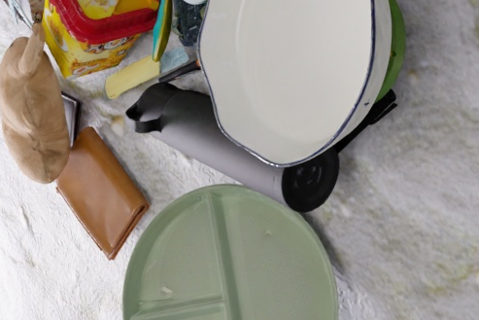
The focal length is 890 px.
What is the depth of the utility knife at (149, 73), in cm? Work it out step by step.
Edge pixels: (105, 88), (194, 52)
Physical size parallel to the image plane ≈ 10.6 cm
Apparent size = √((194 − 105)² + (88 − 52)²) = 96 px
Distance from the camera = focal length × physical size ÷ apparent size = 890 × 10.6 ÷ 96 = 98.3 cm
